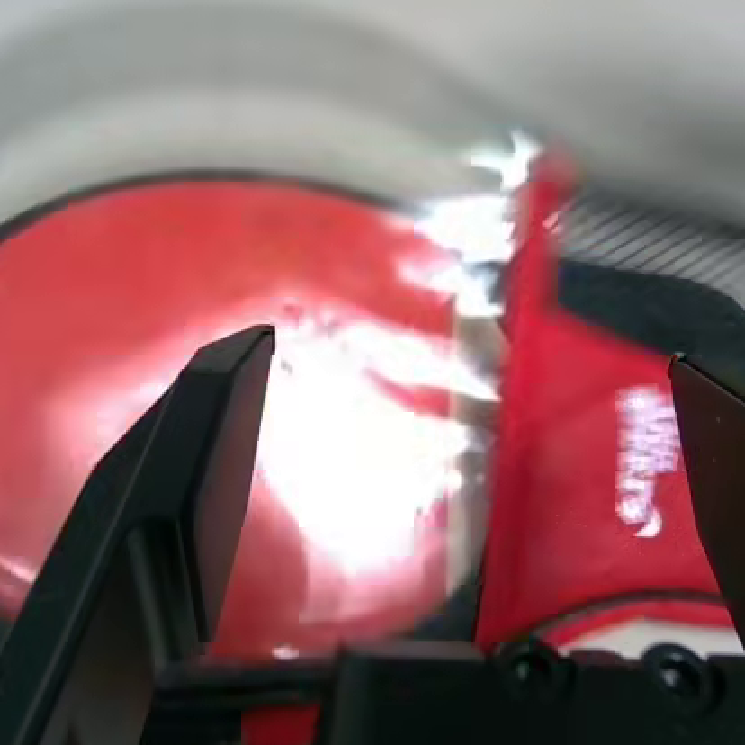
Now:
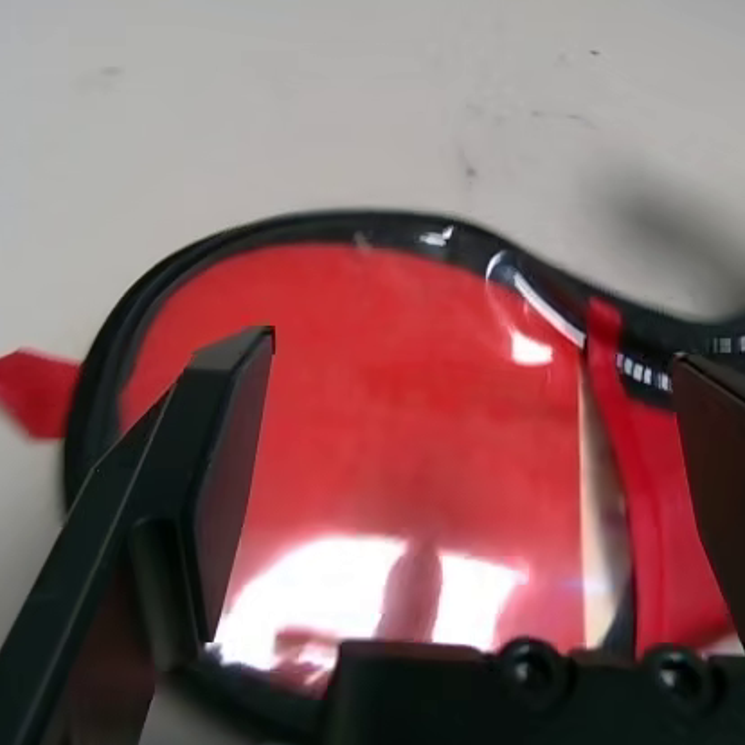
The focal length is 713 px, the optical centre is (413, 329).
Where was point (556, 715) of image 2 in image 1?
on the gripper
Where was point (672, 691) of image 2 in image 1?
on the gripper
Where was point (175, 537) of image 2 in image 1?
on the gripper
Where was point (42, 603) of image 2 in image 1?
on the gripper
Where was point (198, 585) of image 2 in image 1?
on the gripper
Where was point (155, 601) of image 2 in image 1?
on the gripper
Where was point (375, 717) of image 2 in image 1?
on the gripper
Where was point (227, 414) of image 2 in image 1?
on the gripper
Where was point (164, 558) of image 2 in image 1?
on the gripper
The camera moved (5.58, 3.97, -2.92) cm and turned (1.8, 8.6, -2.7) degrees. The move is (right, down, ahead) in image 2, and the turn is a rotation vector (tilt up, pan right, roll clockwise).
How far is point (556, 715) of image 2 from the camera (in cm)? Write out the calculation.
Match in image 1: it moves with the camera, so can't triangulate
Estimated depth ≈ 5.6 cm
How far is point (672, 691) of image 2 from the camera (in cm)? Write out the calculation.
Match in image 1: it moves with the camera, so can't triangulate
Estimated depth ≈ 5.9 cm
